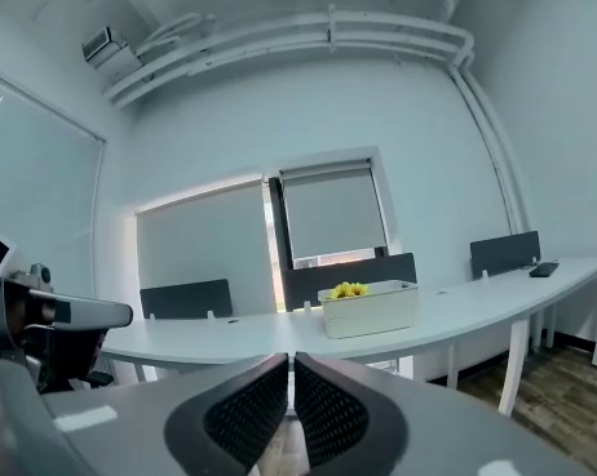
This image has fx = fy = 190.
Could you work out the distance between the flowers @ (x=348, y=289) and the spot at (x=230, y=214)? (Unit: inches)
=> 42.6
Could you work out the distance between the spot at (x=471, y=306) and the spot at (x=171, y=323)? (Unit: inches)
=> 65.0
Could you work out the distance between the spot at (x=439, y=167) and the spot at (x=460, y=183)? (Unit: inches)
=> 8.1
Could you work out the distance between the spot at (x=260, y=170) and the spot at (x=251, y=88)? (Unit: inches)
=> 32.5
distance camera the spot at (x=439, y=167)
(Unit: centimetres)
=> 124.3
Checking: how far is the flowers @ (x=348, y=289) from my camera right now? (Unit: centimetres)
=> 68.4
